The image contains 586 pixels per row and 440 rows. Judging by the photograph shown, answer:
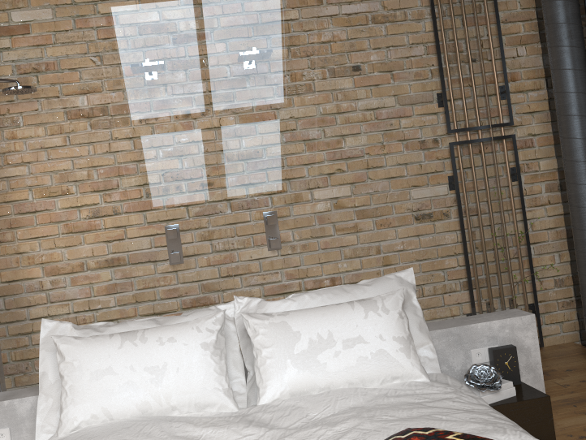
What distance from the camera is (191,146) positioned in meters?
3.48

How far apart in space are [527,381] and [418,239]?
858mm

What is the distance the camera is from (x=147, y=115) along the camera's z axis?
345 centimetres

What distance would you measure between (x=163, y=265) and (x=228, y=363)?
63cm

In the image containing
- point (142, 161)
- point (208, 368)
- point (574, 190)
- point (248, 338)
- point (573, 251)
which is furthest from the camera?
point (573, 251)

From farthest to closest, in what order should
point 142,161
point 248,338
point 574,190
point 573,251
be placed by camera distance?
1. point 573,251
2. point 574,190
3. point 142,161
4. point 248,338

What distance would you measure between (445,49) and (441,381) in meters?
1.67

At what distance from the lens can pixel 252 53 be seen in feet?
11.5

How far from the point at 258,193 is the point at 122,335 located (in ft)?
3.23

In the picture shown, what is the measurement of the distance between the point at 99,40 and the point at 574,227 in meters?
2.85

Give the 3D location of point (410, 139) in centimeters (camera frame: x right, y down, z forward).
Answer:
(59, -41, 363)

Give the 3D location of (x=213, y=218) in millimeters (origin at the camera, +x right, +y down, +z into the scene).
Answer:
(-389, -6, 3498)

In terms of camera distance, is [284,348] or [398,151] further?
[398,151]

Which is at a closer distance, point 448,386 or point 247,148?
point 448,386

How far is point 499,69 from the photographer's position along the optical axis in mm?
4715

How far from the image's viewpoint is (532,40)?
190 inches

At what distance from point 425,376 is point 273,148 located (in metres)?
1.31

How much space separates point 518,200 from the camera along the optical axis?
15.5 feet

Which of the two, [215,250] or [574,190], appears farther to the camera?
[574,190]

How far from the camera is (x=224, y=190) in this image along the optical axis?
350cm

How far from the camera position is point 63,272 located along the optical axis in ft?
11.2

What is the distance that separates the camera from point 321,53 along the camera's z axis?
357cm

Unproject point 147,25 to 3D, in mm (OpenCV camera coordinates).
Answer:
(-704, -939, 3449)
